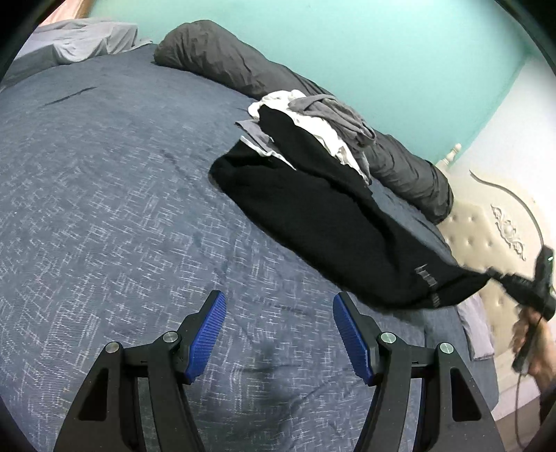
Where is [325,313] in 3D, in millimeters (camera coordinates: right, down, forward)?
(61, 101, 266)

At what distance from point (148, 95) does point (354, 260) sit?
585 mm

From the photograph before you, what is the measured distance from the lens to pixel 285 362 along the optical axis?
0.198 m

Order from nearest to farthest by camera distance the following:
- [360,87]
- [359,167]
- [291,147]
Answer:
[291,147], [359,167], [360,87]

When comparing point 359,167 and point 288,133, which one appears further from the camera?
point 359,167

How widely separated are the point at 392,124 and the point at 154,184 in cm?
133.2

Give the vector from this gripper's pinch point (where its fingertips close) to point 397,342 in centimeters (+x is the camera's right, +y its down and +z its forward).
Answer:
(4.5, 0.6, -6.5)

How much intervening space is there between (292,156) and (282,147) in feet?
0.140

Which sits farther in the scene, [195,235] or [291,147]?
[291,147]

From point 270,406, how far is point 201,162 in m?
0.338

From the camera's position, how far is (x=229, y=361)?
16.9cm

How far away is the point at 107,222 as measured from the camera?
0.542 feet

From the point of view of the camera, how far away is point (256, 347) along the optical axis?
0.193 metres

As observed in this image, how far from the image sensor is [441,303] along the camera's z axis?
287 mm

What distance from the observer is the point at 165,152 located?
27.7 cm

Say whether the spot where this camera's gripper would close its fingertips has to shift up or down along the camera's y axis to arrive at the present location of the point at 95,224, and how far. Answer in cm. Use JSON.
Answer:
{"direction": "up", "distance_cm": 4.8}

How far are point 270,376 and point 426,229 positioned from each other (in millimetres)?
1111

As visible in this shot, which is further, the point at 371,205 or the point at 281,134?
the point at 281,134

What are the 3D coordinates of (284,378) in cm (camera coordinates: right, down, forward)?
(0.5, 14.4, 18.4)

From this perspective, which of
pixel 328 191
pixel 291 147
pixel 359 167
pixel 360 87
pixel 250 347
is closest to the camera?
pixel 250 347

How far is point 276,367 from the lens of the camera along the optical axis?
0.189 m

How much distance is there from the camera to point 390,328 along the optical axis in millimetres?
325

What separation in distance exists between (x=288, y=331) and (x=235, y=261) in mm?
99

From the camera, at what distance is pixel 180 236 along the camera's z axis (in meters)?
0.211

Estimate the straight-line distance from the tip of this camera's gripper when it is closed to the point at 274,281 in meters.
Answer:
0.123

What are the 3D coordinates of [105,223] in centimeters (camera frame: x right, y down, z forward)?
(-17.5, -1.4, 16.3)

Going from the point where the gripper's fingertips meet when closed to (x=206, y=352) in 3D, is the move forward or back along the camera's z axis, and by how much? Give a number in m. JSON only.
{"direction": "back", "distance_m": 0.053}
